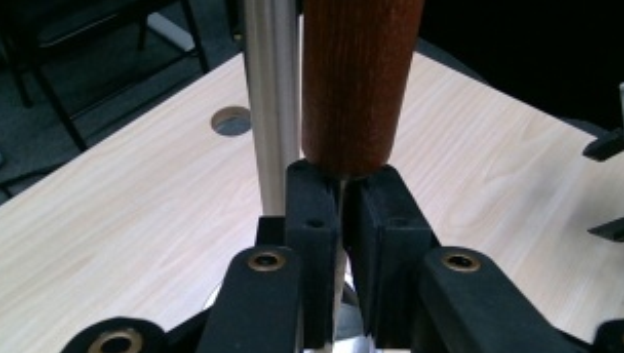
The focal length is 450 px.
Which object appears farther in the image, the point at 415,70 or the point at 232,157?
the point at 415,70

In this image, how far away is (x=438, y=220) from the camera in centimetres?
42.4

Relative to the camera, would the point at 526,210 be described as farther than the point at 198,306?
Yes

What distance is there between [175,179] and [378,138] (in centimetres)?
38.8

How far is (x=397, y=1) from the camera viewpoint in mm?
76

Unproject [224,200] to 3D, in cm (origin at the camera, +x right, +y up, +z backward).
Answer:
(-8.6, -2.3, -43.6)

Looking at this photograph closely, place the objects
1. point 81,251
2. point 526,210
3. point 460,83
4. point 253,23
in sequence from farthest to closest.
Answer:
point 460,83
point 526,210
point 81,251
point 253,23

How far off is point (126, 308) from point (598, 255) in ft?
1.379

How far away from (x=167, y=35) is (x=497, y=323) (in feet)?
5.876

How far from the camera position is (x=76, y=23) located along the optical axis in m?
1.029

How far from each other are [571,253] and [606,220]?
0.196 ft

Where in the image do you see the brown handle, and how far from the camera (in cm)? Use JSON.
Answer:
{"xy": [354, 50], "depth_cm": 8.0}

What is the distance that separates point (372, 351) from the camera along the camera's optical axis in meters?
0.340

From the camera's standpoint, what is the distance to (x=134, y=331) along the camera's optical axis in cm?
6.2

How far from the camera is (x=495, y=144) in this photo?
0.490 m

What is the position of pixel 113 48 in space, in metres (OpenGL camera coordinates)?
(-0.739, 0.477, -1.669)

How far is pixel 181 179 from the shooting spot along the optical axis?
17.78 inches

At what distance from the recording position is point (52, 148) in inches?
53.40
